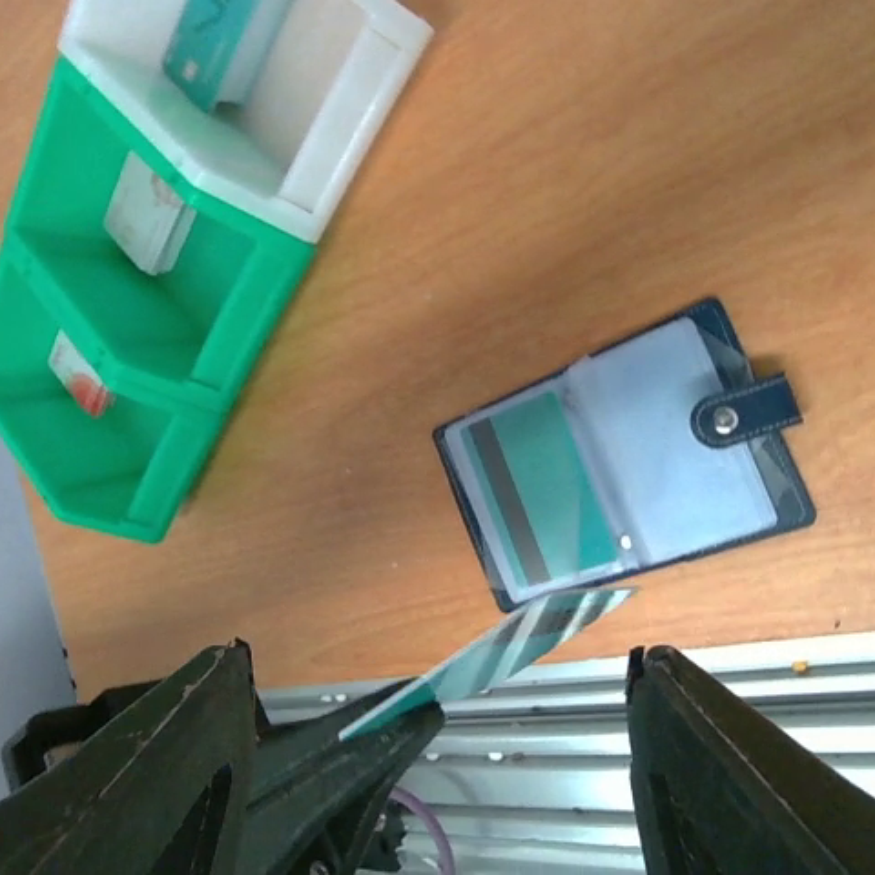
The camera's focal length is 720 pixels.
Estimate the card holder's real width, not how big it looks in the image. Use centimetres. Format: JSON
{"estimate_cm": 9.9}
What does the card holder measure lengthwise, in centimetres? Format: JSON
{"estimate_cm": 16.3}
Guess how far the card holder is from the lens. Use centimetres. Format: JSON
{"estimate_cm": 31.9}
